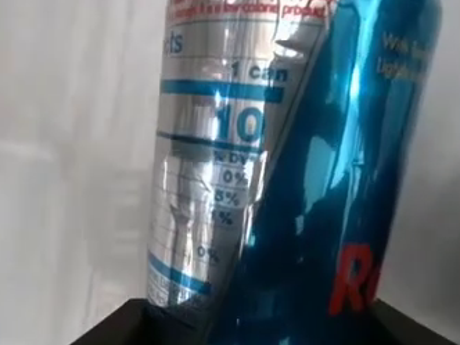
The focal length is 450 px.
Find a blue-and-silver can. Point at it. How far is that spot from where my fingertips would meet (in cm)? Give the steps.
Where the fingertips would meet: at (238, 316), depth ≈ 11.0 cm
Blue-and-silver can: at (295, 60), depth ≈ 6.6 cm
Ahead = object depth − fingertip depth = 6.6 − 11.0 = -4.4 cm
Right of the fingertips ≈ 0.5 cm
Down from the fingertips ≈ -4.5 cm
Straight-line distance = √(ahead² + right² + down²) = √((-4.4)² + 0.5² + (-4.5)²) = 6.3 cm
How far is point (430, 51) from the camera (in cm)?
7.3
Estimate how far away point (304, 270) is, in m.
0.074
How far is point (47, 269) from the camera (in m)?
0.133
